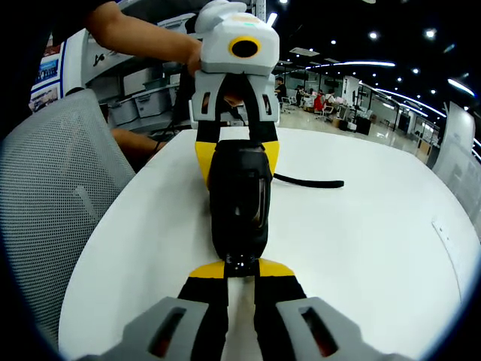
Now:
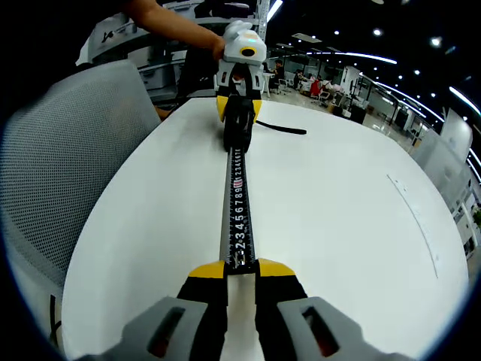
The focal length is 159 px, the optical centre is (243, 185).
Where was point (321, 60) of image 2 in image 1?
[320, 73]
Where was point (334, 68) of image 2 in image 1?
[333, 80]
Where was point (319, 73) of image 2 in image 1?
[320, 87]
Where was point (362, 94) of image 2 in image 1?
[364, 103]
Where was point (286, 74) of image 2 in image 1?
[288, 92]
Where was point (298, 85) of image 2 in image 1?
[301, 102]
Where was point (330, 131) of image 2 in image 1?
[364, 169]
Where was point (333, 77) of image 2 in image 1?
[334, 90]
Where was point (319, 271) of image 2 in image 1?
out of view
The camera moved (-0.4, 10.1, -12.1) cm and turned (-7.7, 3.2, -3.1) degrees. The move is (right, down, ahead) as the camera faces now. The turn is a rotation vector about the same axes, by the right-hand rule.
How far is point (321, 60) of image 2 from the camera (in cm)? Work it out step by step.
In image 1: (320, 73)
Lens distortion: too large to triangulate
Depth by eye ≈ 406.4 cm
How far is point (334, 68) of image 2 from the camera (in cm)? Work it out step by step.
In image 1: (333, 80)
Lens distortion: too large to triangulate
Depth by eye ≈ 407.7 cm
